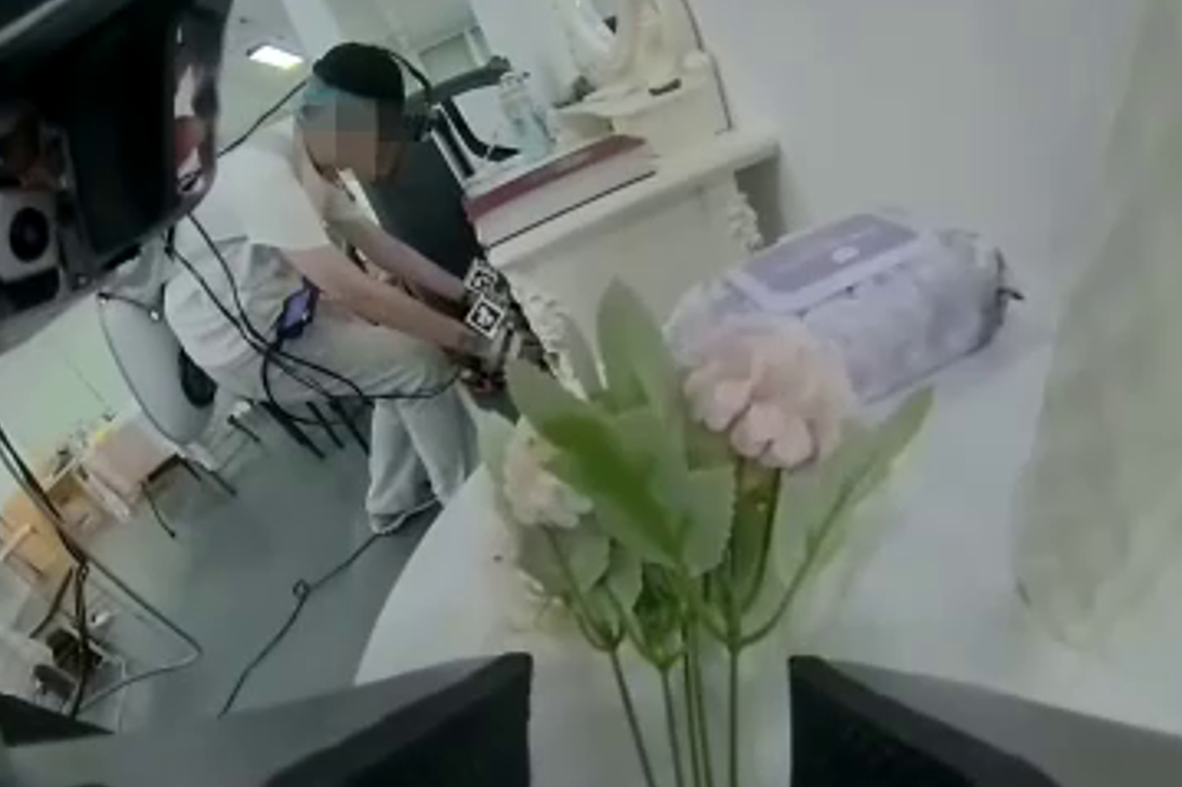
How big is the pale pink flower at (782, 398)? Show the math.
Real size ≈ 3.9 cm
Edges: (706, 336), (834, 441)
Apparent size = √((834 − 706)² + (441 − 336)²) = 166 px
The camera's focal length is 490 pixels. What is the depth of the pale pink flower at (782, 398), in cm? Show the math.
Depth = focal length × real size ÷ apparent size = 490 × 3.9 ÷ 166 = 11.5 cm
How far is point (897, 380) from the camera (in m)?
0.225
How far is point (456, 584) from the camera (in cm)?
24.2
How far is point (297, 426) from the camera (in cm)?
235.1
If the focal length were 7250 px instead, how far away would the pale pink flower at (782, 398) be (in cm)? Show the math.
Depth = focal length × real size ÷ apparent size = 7250 × 3.9 ÷ 166 = 170.3 cm
